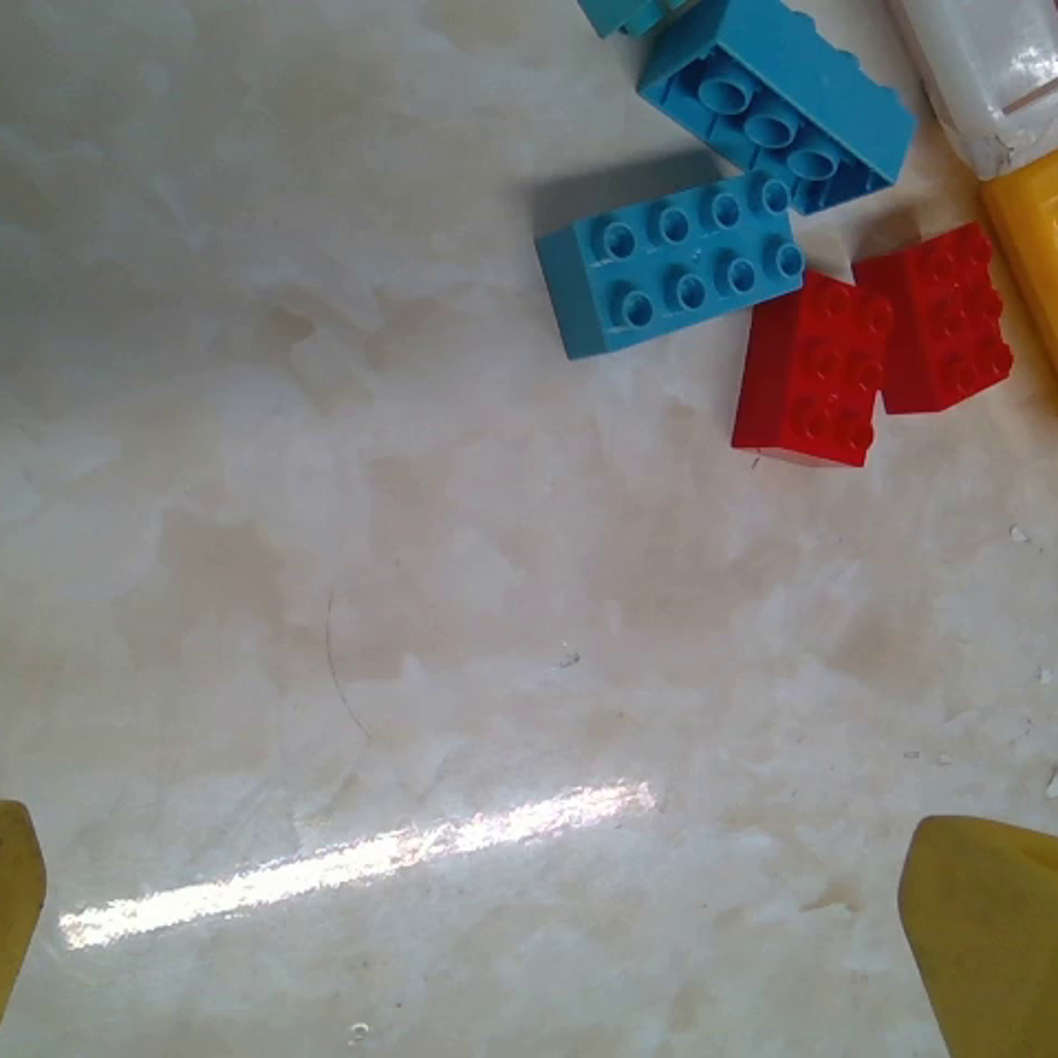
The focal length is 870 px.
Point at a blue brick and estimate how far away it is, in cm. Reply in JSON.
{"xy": [741, 71], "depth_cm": 20.6}
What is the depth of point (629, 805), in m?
0.24
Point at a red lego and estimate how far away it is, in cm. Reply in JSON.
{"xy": [948, 353], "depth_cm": 25.0}
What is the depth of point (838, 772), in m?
0.27
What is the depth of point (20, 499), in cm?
17.6
